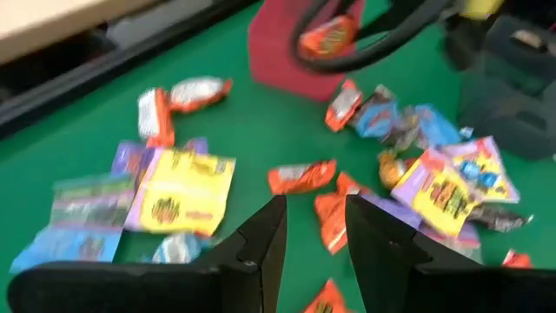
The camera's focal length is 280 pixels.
**If this photo were flipped horizontally, left to right, would the orange-red wrapper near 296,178 be on the right or left side of the yellow candy packet near 184,187?**
left

**Which way, right or left, would the orange-red wrapper travel in the picture if someone kicked it straight at the yellow candy packet near 184,187?**
left

